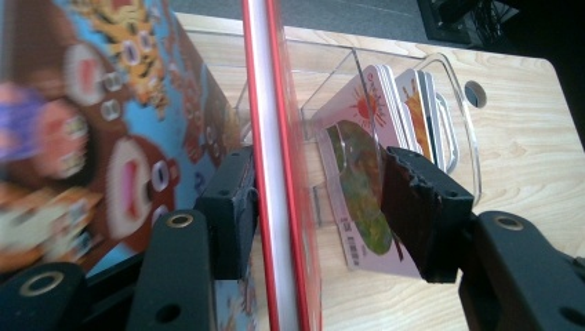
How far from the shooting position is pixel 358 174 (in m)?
0.271

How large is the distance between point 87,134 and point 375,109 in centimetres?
20.1

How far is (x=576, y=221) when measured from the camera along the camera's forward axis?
506mm

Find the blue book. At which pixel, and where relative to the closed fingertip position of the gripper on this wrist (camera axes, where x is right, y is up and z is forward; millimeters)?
[104, 130], offset (-67, 13, -21)

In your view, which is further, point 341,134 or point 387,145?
point 341,134

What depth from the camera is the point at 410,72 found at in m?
0.258

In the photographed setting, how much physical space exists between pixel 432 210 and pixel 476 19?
2.002 metres

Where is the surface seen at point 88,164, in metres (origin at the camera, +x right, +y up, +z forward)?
(-0.056, 0.000, 0.082)

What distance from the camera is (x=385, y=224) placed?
26.3cm

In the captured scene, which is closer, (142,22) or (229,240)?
(229,240)

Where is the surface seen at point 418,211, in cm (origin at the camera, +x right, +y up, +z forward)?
(3.5, -1.3, 8.4)

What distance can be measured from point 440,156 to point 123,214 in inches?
9.23

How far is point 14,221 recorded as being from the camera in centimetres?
6.0

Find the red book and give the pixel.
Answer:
(276,138)

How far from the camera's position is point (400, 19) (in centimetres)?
148.0

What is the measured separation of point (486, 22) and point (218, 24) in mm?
1757

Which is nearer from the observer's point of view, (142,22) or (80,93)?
(80,93)

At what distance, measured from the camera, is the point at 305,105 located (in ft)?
1.191

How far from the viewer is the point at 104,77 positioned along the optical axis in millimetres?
95
